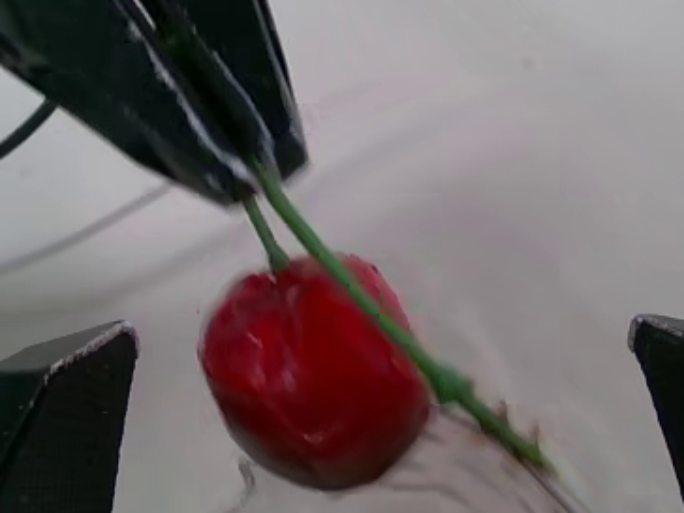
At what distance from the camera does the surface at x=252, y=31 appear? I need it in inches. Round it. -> ~3 in
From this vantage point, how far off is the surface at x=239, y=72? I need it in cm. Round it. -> ~8 cm
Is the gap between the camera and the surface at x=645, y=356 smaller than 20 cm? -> yes
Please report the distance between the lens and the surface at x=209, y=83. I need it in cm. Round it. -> ~8 cm
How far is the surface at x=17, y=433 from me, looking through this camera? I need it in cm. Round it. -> ~6 cm
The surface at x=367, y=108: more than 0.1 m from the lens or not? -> yes
